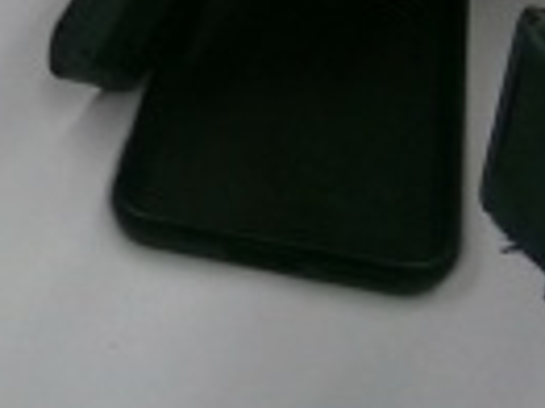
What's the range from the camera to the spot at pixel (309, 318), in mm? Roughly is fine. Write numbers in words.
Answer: two hundred six millimetres
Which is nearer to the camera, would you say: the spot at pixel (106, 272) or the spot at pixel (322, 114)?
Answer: the spot at pixel (106, 272)
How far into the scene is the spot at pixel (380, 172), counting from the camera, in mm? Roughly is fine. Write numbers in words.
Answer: two hundred thirty millimetres
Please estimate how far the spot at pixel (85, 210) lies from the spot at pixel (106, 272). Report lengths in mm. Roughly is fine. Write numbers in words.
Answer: twenty millimetres
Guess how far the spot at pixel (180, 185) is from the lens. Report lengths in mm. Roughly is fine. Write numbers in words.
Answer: two hundred twenty-one millimetres
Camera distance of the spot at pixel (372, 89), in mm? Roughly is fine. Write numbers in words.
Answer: two hundred forty-eight millimetres
